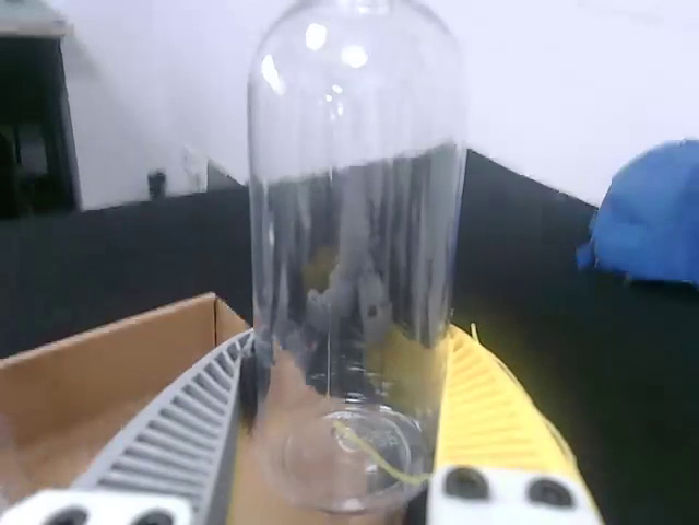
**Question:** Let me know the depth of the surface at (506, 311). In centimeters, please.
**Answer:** The camera is 44.2 centimeters from the surface at (506, 311).

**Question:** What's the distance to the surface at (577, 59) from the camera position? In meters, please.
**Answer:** Depth: 0.606 meters.

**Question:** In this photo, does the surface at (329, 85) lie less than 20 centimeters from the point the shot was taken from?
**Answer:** Yes.

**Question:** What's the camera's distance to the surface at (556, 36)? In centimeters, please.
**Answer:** Its depth is about 61.6 centimeters.

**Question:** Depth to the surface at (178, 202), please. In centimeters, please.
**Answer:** Maybe 55.6 centimeters.

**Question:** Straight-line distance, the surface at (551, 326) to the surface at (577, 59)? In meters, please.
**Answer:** Best guess: 0.362 meters.

